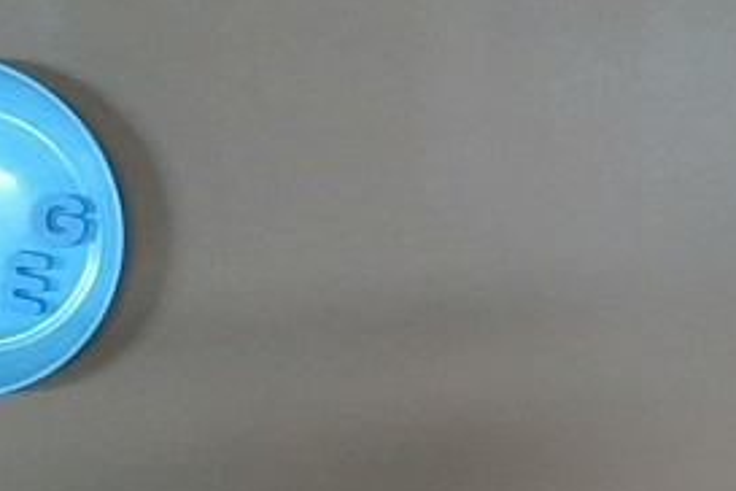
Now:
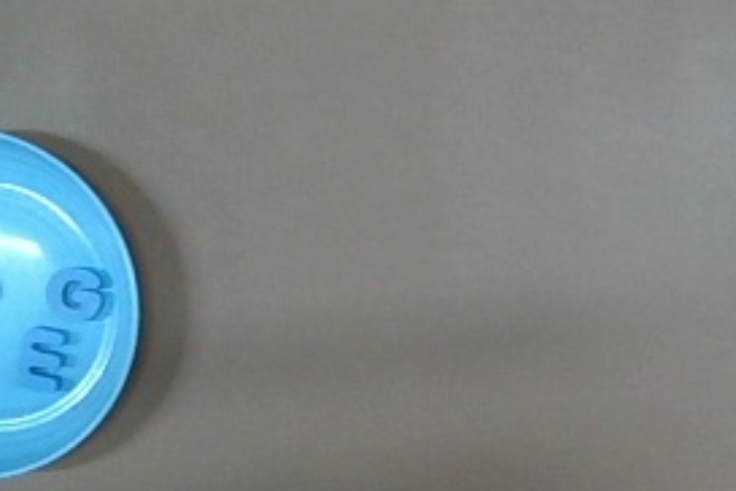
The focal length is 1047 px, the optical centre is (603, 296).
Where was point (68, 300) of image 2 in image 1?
[52, 225]
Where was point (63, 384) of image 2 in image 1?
[46, 307]
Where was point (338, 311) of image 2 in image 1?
[316, 240]
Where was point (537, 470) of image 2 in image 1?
[506, 394]
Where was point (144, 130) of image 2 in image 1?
[127, 61]
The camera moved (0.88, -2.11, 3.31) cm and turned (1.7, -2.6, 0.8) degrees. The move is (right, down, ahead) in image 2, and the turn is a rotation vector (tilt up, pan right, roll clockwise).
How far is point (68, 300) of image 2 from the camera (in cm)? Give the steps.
Same point in image 1: (52, 225)
Lens distortion: small
Corrected for the turn = (52, 225) rotated by (-1.7, 2.6, -0.8) degrees = (111, 265)
Shift in x = 111 - 68 = 43 px
Pixels from centre = 111 - 603 = -492 px
Depth = (focal length * move right - pixels from centre * move ahead) / shift = (1047 * 0.88 - (-492) * 3.31) / 43 = (921.36 - (-1628.52)) / 43 = 2549.88 / 43 = 59.3 cm
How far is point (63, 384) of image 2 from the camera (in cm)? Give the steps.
Same point in image 1: (46, 307)
Lens distortion: small
Corrected for the turn = (46, 307) rotated by (-1.7, 2.6, -0.8) degrees = (106, 345)
Shift in x = 106 - 63 = 43 px
Pixels from centre = 106 - 603 = -497 px
Depth = (focal length * move right - pixels from centre * move ahead) / shift = (1047 * 0.88 - (-497) * 3.31) / 43 = (921.36 - (-1645.07)) / 43 = 2566.43 / 43 = 59.7 cm
